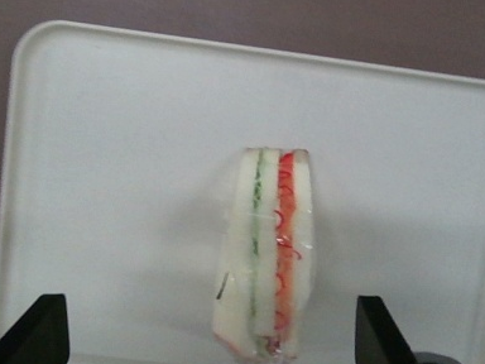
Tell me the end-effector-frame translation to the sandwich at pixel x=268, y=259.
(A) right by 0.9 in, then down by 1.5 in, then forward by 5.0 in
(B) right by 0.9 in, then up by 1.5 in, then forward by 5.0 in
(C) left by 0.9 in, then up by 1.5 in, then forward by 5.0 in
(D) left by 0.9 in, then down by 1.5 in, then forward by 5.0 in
A
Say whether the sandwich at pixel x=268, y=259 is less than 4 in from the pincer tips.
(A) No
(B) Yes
A
